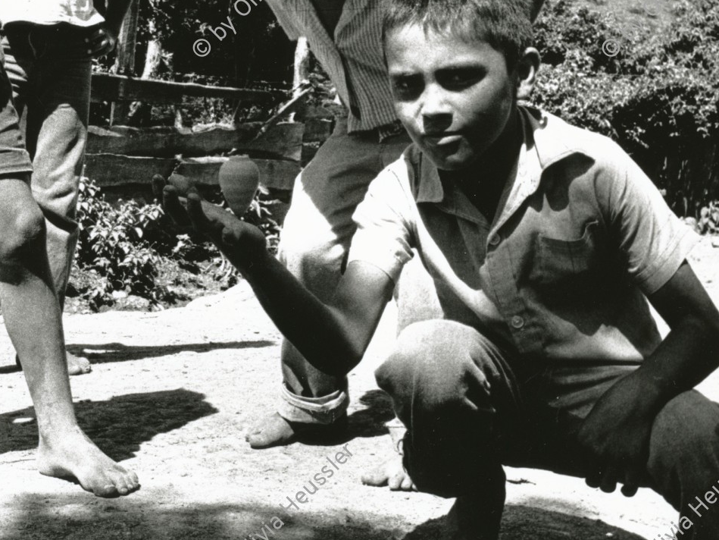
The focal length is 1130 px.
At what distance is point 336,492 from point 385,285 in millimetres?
941

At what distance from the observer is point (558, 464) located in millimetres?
2326

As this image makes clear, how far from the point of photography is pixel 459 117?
220 cm

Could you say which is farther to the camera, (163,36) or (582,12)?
(582,12)

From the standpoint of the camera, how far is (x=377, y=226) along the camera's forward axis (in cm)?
237

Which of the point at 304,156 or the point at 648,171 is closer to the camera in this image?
the point at 304,156

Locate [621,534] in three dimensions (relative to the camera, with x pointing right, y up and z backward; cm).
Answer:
(66, -67, -293)

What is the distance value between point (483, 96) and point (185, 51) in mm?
15065

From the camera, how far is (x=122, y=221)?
25.9 feet

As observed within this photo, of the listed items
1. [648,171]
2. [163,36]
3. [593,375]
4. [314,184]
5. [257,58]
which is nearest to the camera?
[593,375]

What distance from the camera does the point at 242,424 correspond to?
12.4ft

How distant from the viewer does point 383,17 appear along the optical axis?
233 cm

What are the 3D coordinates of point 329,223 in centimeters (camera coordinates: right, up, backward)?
(-9, 14, -336)

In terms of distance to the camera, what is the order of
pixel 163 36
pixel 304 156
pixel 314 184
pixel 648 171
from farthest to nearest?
pixel 648 171 > pixel 163 36 > pixel 304 156 > pixel 314 184

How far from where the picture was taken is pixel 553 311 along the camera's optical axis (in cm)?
231

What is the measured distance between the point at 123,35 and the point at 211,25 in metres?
4.94

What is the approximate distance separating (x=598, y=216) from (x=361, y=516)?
1.06m

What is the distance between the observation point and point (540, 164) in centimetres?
227

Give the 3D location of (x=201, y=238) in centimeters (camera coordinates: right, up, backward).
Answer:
(-27, 5, -190)

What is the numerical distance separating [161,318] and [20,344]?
12.0 feet

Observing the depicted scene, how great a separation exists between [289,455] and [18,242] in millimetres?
1083

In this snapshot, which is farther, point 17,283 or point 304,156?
point 304,156

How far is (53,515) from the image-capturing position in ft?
8.67
